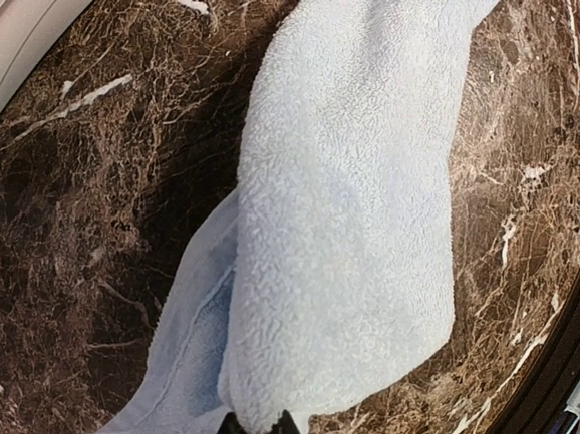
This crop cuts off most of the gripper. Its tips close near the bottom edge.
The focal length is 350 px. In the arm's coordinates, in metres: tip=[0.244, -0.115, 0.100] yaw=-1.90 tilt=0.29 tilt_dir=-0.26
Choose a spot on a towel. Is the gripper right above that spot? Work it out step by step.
Towel: pixel (349, 273)
Going straight down, the gripper lands at: (258, 423)
Error right in the picture ≈ 0.035 m
Error up in the picture ≈ 0.037 m
Picture right, in the arm's axes = (cos(yaw), sin(yaw)) = (cos(-1.90), sin(-1.90)) = (-0.323, -0.946)
Picture up, in the arm's axes = (-sin(yaw), cos(yaw)) = (0.946, -0.323)
Move = error right × picture right + error up × picture up = 0.035 × (-0.323, -0.946) + 0.037 × (0.946, -0.323) = (0.024, -0.045) m
Goal = tip + move = (0.244, -0.115) + (0.024, -0.045) = (0.268, -0.160) m
Distance to move = √(0.024² + (-0.045)²) = 0.051 m
Lined up (within 0.02 m)? 0.051 ≥ 0.02, so no
